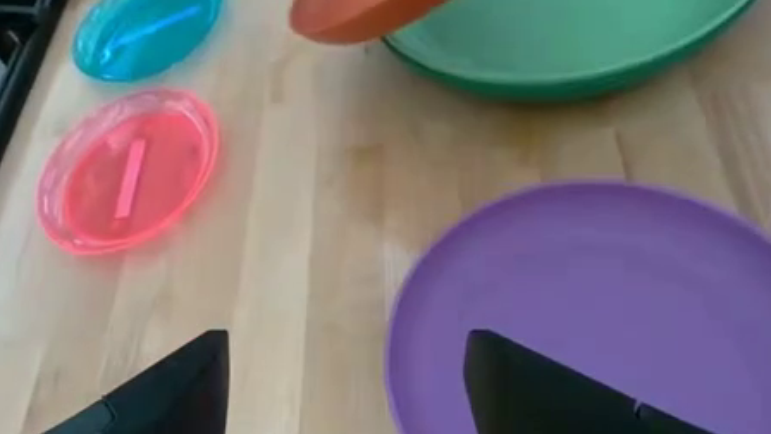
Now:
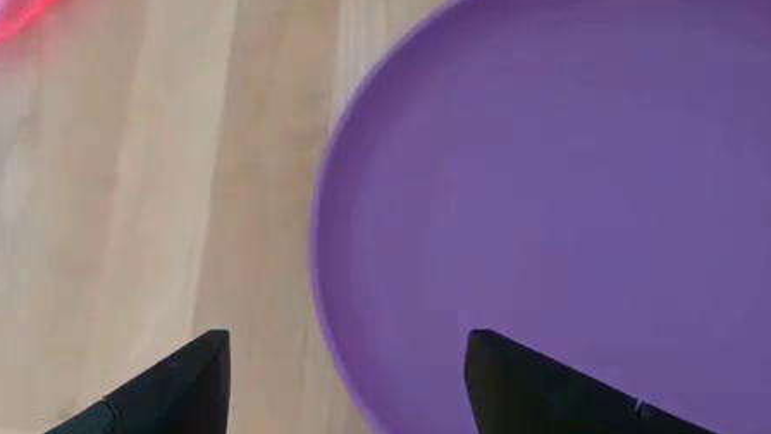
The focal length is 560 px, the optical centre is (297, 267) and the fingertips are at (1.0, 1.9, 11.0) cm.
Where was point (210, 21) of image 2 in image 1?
[294, 227]
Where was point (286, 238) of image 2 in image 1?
[362, 377]
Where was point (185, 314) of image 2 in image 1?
out of view
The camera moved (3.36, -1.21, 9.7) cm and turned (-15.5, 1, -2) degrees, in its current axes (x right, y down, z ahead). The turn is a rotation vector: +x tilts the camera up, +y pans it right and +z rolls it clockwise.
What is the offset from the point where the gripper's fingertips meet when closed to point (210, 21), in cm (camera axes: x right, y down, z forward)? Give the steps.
In image 1: (294, 227)
Lens distortion: small
Without the rotation = (294, 227) rotated by (15.5, -1, 2) degrees = (288, 67)
Parallax in x = 288 − 210 = 78 px
Pixels from centre = 288 − 297 = -9 px
Depth = (focal length × move right − pixels from centre × move ahead) / parallax = (560 × 3.36 − (-9) × 9.7) / 78 = (1881.6 − (-87.3)) / 78 = 1968.9 / 78 = 25.2 cm
Right of the camera = (x − centre x) × depth / focal length = (210 − 297) × 25.2 / 560 = -3.9 cm
Down from the camera = (y − centre y) × depth / focal length = (21 − 267) × 25.2 / 560 = -11.1 cm
From the fingertips = (right, down, depth) − fingertips = (-3.9, -11.1, 25.2) − (1.0, 1.9, 11.0) = (-4.9, -13.0, 14.2) cm
Would the fingertips close on that exact spot? no
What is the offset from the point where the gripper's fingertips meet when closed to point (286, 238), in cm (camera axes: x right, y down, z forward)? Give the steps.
In image 1: (362, 377)
Lens distortion: small
Without the rotation = (362, 377) rotated by (15.5, -1, 2) degrees = (350, 226)
Parallax in x = 350 − 286 = 64 px
Pixels from centre = 350 − 297 = 53 px
Depth = (focal length × move right − pixels from centre × move ahead) / parallax = (560 × 3.36 − 53 × 9.7) / 64 = (1881.6 − 514.1) / 64 = 1367.5 / 64 = 21.4 cm
Right of the camera = (x − centre x) × depth / focal length = (286 − 297) × 21.4 / 560 = -0.4 cm
Down from the camera = (y − centre y) × depth / focal length = (238 − 267) × 21.4 / 560 = -1.1 cm
From the fingertips = (right, down, depth) − fingertips = (-0.4, -1.1, 21.4) − (1.0, 1.9, 11.0) = (-1.4, -3.0, 10.4) cm
Would the fingertips close on that exact spot? no
